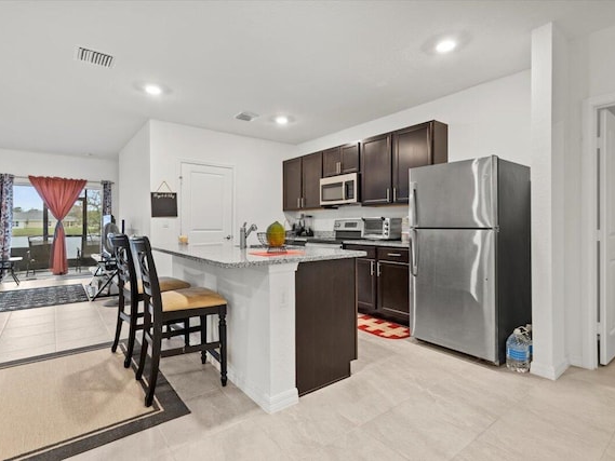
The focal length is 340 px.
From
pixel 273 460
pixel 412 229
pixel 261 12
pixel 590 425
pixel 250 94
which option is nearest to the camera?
pixel 273 460

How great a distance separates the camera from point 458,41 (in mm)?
2769

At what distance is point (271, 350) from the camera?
205 cm

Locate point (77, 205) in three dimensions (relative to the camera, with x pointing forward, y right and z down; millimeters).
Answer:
(7663, -5192, -562)

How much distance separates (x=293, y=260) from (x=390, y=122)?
328cm

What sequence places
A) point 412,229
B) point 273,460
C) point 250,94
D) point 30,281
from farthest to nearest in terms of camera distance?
point 30,281, point 250,94, point 412,229, point 273,460

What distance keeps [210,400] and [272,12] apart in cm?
264

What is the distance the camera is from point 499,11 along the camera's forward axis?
7.84 feet

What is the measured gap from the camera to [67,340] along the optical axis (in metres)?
3.30

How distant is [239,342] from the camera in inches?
92.7

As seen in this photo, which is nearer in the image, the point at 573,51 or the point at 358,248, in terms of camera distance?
the point at 573,51

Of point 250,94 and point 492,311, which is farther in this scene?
point 250,94

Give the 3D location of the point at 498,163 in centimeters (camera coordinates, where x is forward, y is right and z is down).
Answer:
(268, 150, -53)

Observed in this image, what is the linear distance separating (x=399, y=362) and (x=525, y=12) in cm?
275

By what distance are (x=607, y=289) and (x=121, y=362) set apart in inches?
157

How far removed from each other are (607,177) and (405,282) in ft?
6.27

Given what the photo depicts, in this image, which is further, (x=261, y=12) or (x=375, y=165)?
(x=375, y=165)

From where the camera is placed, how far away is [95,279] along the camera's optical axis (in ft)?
19.8

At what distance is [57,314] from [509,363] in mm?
4968

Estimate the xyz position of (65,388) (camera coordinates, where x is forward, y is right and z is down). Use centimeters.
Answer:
(232, -166, 108)

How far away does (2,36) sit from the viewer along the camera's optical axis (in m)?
2.63

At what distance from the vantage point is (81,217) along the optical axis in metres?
7.72

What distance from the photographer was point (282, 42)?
2.77 m
